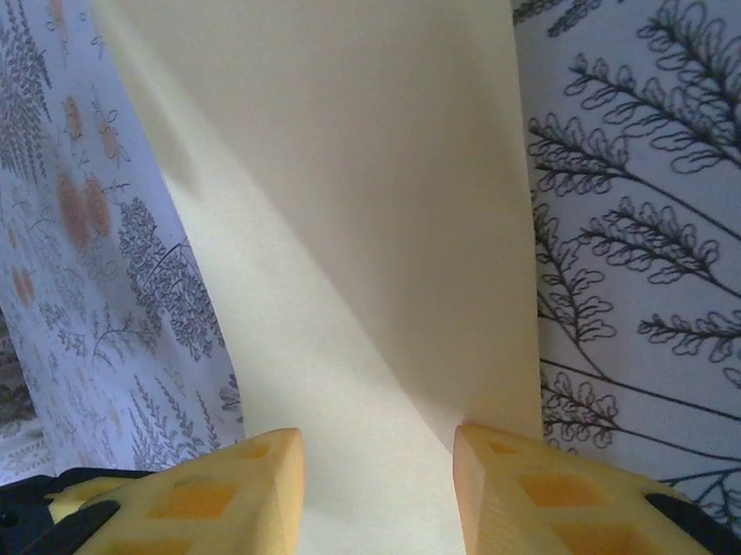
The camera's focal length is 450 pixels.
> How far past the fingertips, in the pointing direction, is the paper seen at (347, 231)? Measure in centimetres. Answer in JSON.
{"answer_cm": 2.5}
